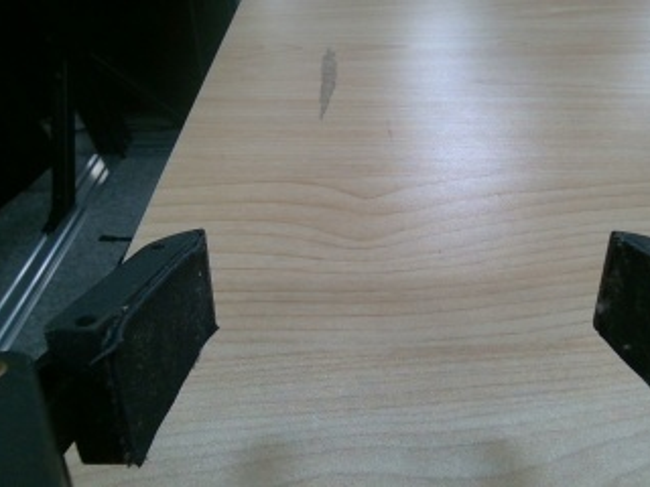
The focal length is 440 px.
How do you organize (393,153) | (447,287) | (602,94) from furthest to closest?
(602,94) → (393,153) → (447,287)

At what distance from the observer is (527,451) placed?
11.8cm

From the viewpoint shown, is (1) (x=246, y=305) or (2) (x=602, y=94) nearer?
(1) (x=246, y=305)

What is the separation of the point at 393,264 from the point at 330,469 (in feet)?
0.25

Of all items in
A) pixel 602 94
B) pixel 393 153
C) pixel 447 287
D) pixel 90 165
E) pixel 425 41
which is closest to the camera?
pixel 447 287

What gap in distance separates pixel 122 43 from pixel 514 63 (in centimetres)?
156.6

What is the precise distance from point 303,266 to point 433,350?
59 millimetres

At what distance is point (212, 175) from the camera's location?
0.701 feet

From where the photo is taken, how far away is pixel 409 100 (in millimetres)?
261

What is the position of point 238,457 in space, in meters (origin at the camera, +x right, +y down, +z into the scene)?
(-0.024, 0.059, 0.123)

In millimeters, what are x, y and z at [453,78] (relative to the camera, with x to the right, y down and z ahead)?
(84, -107, 279)

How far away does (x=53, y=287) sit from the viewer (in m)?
1.31

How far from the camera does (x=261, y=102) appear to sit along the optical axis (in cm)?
26.2

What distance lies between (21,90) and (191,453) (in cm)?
148.9

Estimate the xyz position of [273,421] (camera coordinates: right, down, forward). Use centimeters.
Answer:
(-1.5, 5.2, 13.0)

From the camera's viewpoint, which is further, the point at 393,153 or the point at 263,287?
the point at 393,153

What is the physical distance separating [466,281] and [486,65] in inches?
7.71

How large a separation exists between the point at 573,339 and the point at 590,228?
60mm

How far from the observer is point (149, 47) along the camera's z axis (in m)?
1.53

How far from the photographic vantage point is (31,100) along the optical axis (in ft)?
4.34

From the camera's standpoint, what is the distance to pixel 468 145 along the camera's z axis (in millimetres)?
225

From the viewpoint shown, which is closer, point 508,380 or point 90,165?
point 508,380

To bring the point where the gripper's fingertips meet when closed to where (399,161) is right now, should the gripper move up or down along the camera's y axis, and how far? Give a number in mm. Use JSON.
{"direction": "up", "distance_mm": 48}

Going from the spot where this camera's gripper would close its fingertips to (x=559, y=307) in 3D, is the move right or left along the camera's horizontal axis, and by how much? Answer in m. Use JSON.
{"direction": "right", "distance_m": 0.065}

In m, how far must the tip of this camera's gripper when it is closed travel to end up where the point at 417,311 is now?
0.05

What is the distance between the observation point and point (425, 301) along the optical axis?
0.16 meters

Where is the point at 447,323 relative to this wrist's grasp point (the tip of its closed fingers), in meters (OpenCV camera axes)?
(0.024, 0.020, 0.037)
